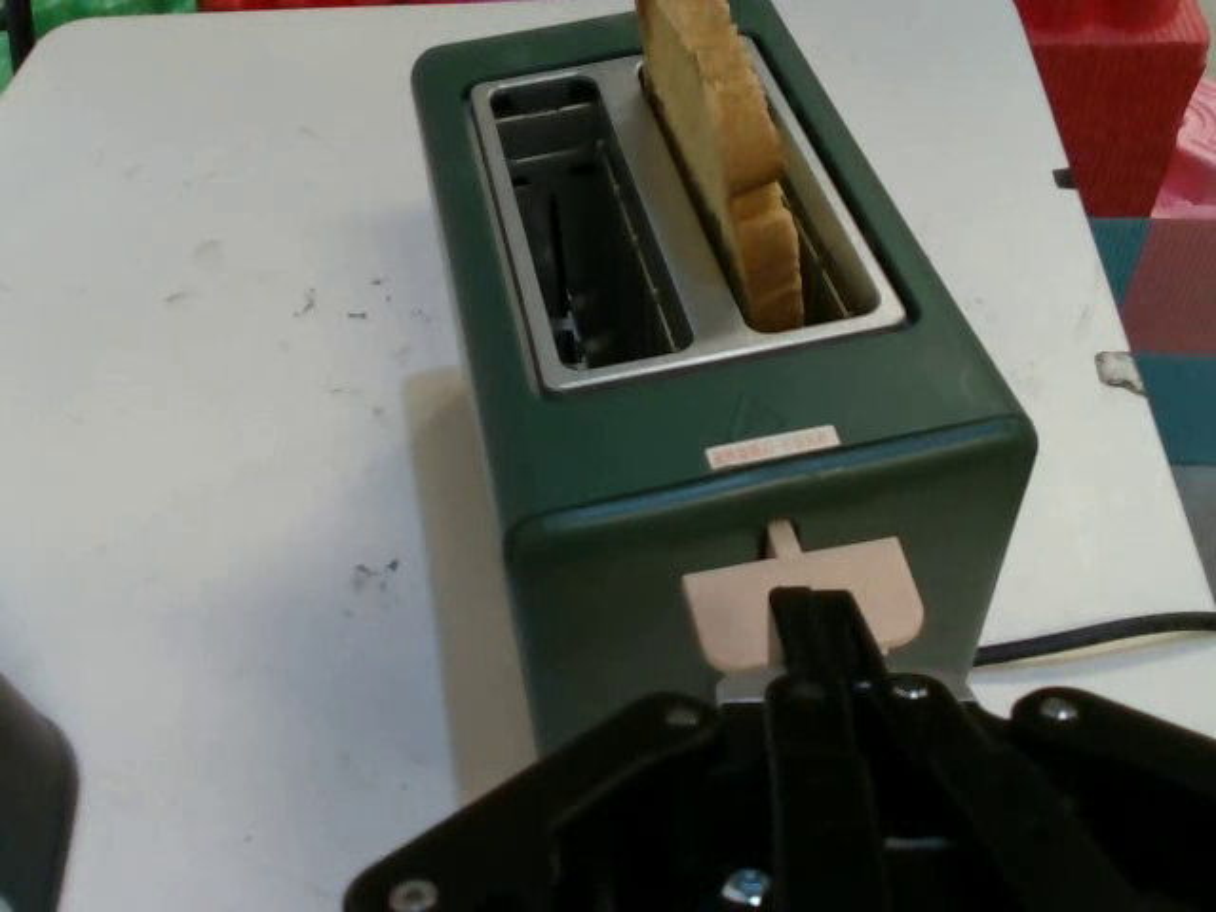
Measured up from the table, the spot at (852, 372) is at 16.3 centimeters.
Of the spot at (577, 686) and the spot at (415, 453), the spot at (577, 686) is higher.
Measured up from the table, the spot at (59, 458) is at 0.0 centimeters.
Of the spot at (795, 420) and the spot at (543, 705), the spot at (543, 705) is lower.
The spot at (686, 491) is 16.1 centimeters above the table.
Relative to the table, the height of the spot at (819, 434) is 16.3 centimeters.
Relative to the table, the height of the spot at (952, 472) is 15.4 centimeters.
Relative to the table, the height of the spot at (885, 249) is 16.3 centimeters.
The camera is 36.5 centimeters above the table.
